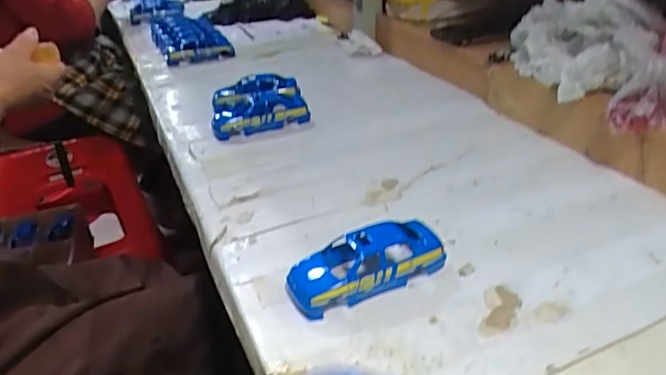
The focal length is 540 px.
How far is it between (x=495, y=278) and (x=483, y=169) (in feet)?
0.574

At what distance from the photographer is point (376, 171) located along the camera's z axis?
588 millimetres

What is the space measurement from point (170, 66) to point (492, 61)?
1.932ft

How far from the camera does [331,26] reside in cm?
110.8

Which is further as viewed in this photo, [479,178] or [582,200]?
[479,178]

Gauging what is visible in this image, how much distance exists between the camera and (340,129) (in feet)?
2.255

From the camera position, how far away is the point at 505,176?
55.9 centimetres

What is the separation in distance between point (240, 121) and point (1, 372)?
375mm

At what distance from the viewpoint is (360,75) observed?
80.9cm

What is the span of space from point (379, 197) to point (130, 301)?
337mm

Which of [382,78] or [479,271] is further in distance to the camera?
[382,78]

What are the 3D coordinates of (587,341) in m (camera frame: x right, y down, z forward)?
(0.175, 0.105, 0.368)

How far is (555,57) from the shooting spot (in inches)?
24.75

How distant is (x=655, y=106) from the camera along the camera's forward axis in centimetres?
49.9

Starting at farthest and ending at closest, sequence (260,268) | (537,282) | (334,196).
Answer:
(334,196) > (260,268) > (537,282)

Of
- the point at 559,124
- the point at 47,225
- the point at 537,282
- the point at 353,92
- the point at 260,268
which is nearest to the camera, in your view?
the point at 537,282

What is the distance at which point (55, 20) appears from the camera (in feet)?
3.686

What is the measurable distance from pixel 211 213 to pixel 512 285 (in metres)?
0.293

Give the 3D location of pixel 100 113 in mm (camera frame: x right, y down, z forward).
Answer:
(-538, -170, 1243)

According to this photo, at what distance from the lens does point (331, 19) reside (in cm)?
108.8

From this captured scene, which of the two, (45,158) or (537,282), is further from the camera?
(45,158)

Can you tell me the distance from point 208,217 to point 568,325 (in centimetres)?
33.9

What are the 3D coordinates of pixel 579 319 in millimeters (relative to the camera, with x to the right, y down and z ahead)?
(178, 95, 387)
